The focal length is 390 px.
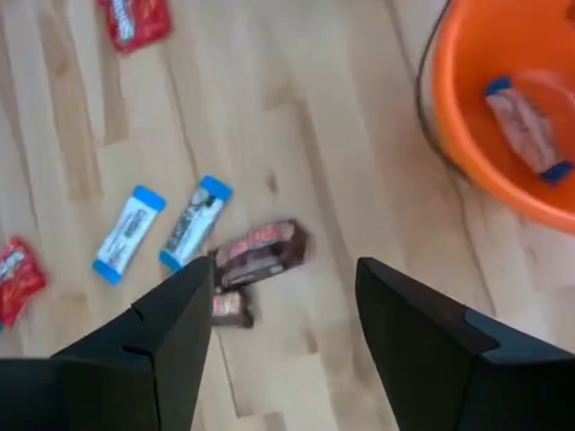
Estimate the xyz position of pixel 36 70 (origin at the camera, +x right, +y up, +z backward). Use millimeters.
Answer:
(-277, 161, -405)

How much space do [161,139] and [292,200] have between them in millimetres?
145

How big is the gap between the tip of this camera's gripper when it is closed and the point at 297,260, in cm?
21.7

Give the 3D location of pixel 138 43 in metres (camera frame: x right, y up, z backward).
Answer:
(-0.151, 0.175, -0.381)

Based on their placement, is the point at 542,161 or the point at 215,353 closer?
the point at 542,161

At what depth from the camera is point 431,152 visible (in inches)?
13.07

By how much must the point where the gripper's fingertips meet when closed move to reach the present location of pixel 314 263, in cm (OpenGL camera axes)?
(2.1, -2.5, -23.4)

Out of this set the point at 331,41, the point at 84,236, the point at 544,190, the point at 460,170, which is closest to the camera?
the point at 544,190

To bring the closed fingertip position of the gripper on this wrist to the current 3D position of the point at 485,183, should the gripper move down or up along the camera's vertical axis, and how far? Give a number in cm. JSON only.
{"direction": "up", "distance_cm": 3.4}

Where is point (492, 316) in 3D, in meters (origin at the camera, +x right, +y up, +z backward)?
(0.161, -0.080, -0.318)

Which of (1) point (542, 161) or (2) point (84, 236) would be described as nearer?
(1) point (542, 161)

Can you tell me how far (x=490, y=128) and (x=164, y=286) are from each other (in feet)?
1.01

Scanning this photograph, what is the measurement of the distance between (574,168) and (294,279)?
22.9 centimetres

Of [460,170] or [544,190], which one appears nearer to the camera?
[544,190]

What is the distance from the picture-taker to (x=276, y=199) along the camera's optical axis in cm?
35.2

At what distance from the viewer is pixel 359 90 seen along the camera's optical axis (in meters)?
0.34

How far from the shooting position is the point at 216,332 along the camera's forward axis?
35.6 cm

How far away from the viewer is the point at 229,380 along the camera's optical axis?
35.1cm

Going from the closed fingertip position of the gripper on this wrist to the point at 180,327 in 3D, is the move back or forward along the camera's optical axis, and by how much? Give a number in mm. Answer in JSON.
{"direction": "back", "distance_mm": 41}

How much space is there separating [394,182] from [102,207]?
11.14 inches

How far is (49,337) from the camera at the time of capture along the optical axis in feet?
1.27

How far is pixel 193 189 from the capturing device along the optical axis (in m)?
0.37

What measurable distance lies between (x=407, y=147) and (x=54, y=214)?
1.168 ft

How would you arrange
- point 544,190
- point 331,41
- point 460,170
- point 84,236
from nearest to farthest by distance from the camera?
point 544,190, point 460,170, point 331,41, point 84,236

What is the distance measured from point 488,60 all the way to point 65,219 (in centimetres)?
40.9

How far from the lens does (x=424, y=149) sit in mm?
333

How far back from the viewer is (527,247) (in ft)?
1.04
